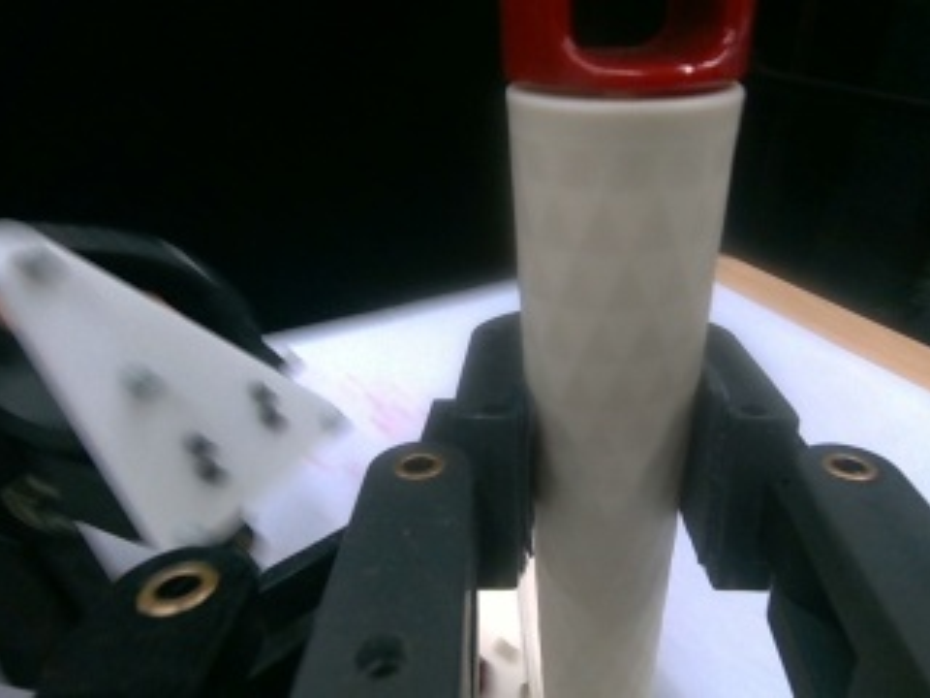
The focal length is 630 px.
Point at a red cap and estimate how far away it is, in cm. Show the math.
Location: (666, 74)
Opposite edges: (504, 47), (748, 47)
Size in the image = 748 - 504 = 244 px
Real size: about 2.5 cm
Distance = focal length * real size / size in the image = 630 * 2.5 / 244 = 6.5 cm
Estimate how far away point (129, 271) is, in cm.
15.2
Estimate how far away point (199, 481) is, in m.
0.135
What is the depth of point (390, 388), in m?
0.378
